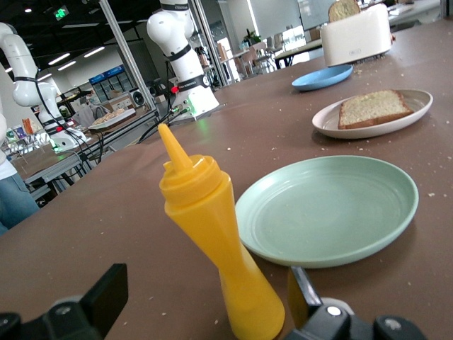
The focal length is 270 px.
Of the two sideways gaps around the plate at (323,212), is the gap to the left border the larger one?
yes
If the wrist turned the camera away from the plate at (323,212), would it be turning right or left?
left
